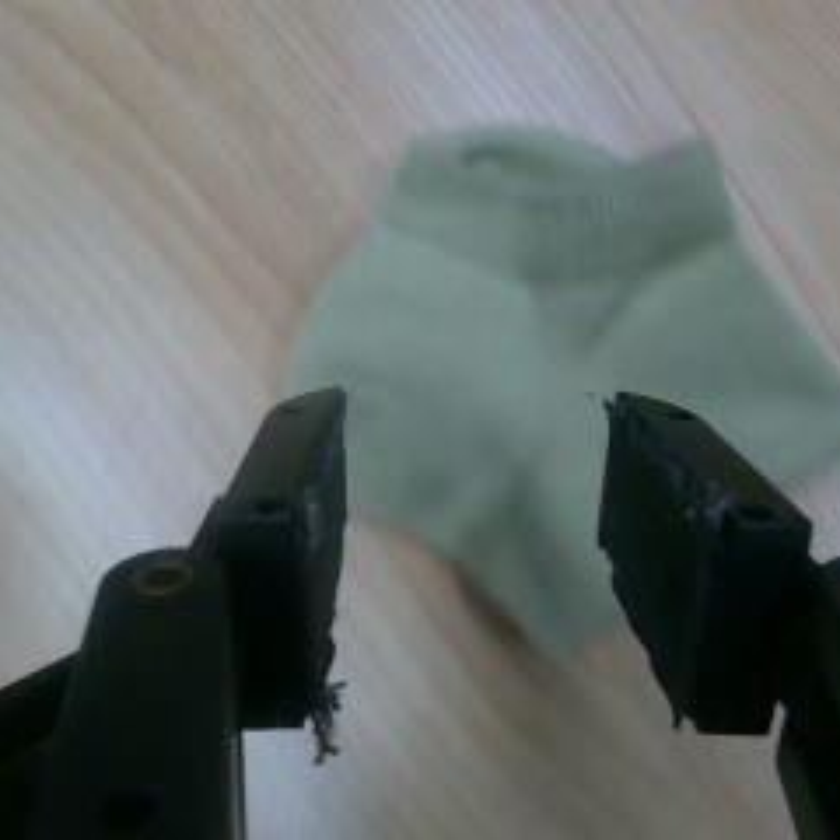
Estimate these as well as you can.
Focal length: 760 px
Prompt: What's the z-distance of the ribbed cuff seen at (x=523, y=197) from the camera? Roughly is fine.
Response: approx. 6 inches

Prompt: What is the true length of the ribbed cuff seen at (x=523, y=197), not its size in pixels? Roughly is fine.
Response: approx. 3 inches

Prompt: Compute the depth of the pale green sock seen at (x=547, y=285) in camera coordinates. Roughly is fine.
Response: approx. 6 inches

